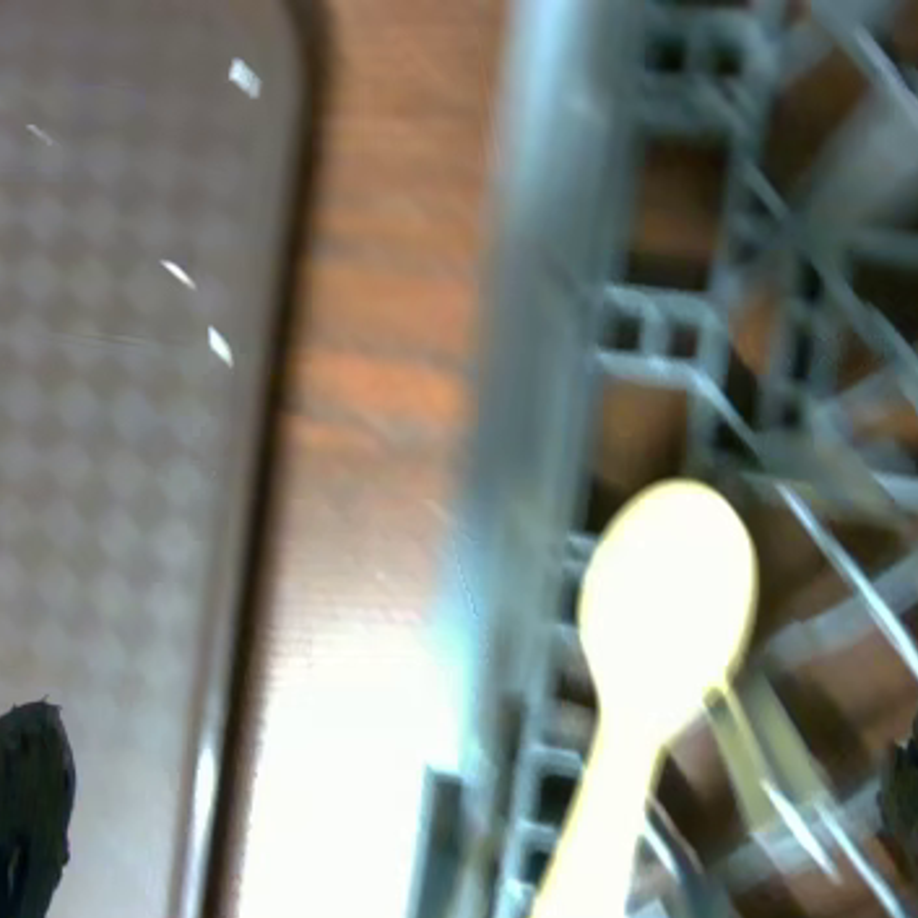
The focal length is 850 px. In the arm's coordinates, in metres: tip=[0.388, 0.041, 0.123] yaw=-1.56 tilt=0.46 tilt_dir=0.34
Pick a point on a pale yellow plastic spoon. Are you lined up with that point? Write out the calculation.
Pale yellow plastic spoon: pixel (667, 607)
Where the gripper would land: (513, 680)
Gap right in the picture ≈ 0.027 m
Gap up in the picture ≈ 0.005 m
Picture right, in the arm's axes = (cos(yaw), sin(yaw)) = (cos(-1.56), sin(-1.56)) = (0.011, -1.000)
Picture up, in the arm's axes = (-sin(yaw), cos(yaw)) = (1.000, 0.011)
Move = gap right × picture right + gap up × picture up = 0.027 × (0.011, -1.000) + 0.005 × (1.000, 0.011) = (0.005, -0.027) m
New position = tip + move = (0.388, 0.041) + (0.005, -0.027) = (0.393, 0.014) m
Distance to move = √(0.005² + (-0.027)²) = 0.027 m
Lined up (within 0.02 m)? 0.027 ≥ 0.02, so no
